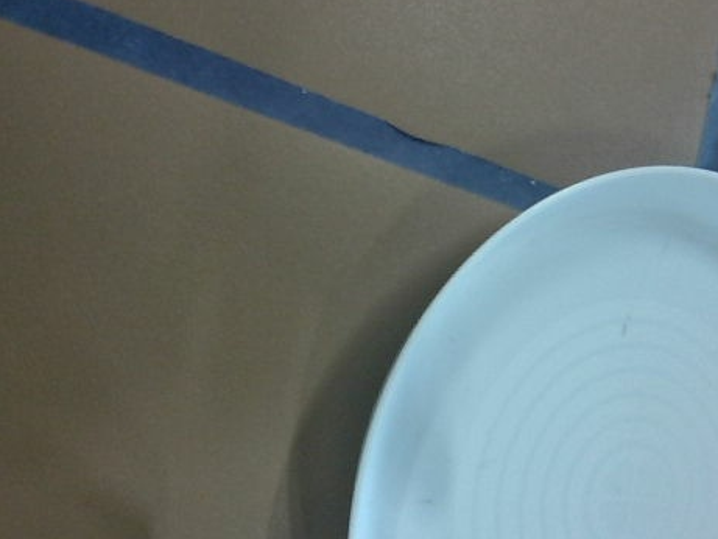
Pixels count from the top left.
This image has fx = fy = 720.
In camera coordinates, the plate @ (622, 438) has a depth of 0.201 m.
The camera is separated from the spot at (628, 10) by 0.205 m.
The estimated depth of the spot at (25, 351) from the camera is 0.150 m.
The spot at (25, 351) and the spot at (679, 102) are 0.187 m apart.
Measured in 3D, the distance from the spot at (496, 215) to the plate @ (622, 438) is 0.073 m.
